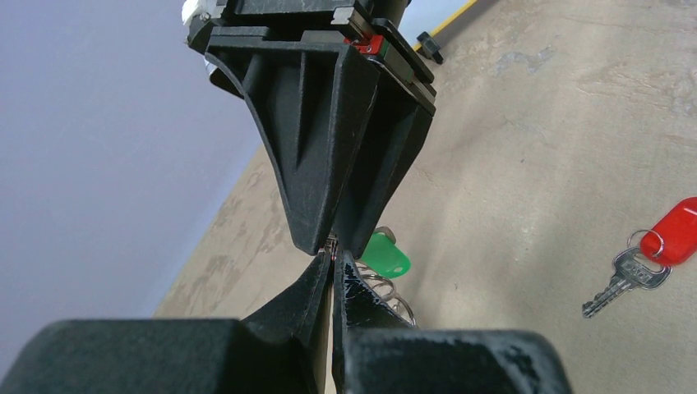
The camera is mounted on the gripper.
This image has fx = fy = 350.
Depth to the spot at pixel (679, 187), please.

21.5 centimetres

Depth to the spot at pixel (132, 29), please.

52.7 centimetres

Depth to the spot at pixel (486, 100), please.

35.3 centimetres

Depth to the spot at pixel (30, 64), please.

46.1 centimetres

